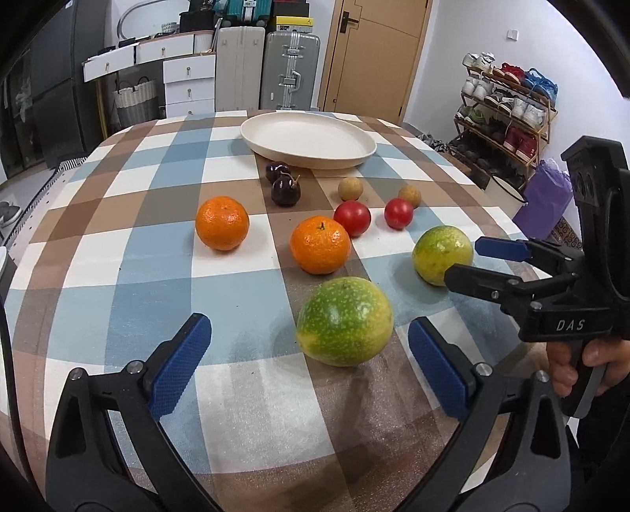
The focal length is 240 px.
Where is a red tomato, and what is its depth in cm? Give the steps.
Pixel: (353, 216)
Edges: (340, 204), (366, 229)
Span in pixels = √((366 − 340)² + (229 − 204)²) = 36 px
Physical span ≈ 3.7 cm
Depth = focal length × physical span / span in pixels = 240 × 3.7 / 36 = 24.7 cm
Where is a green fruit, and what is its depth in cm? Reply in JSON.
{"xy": [346, 319], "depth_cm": 12.8}
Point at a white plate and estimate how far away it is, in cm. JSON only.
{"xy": [302, 139], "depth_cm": 43.4}
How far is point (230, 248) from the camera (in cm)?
21.4
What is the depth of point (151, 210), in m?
0.249
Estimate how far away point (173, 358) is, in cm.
7.0
